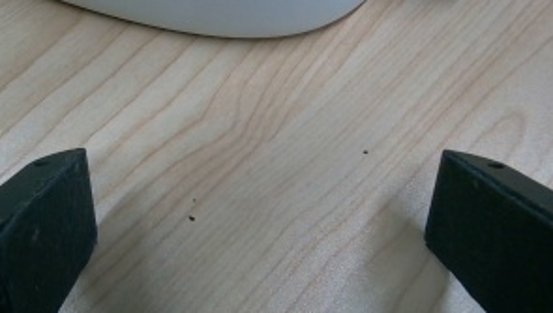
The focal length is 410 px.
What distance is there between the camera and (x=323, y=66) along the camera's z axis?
0.421 ft

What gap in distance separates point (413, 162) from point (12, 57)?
0.12 m

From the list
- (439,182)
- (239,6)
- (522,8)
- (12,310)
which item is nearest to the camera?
(12,310)

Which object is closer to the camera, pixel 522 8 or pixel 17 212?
pixel 17 212

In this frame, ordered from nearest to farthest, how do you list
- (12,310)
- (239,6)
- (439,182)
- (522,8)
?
(12,310) < (439,182) < (239,6) < (522,8)

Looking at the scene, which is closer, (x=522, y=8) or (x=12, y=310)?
(x=12, y=310)

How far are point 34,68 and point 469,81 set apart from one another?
0.432ft

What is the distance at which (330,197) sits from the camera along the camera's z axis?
10.8 centimetres

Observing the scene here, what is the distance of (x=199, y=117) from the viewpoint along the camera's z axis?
0.12m

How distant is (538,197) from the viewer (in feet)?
0.23

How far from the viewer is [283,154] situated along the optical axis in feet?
0.37

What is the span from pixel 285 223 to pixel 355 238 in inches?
0.69

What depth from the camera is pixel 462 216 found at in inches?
3.35

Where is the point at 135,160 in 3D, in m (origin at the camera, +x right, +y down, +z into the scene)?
(-0.038, 0.001, 0.107)

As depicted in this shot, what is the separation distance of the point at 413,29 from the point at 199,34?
0.07 metres

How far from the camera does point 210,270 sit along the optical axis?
0.10 m

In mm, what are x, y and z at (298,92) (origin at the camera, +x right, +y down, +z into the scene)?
(6, -19, 123)

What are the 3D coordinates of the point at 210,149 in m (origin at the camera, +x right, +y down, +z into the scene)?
(-0.018, -0.002, 0.111)

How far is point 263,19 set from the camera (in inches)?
4.76

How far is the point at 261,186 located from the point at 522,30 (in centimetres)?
10.2

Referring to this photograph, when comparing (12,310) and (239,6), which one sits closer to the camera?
(12,310)

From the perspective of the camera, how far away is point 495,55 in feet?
0.45

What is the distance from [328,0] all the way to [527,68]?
6.6cm
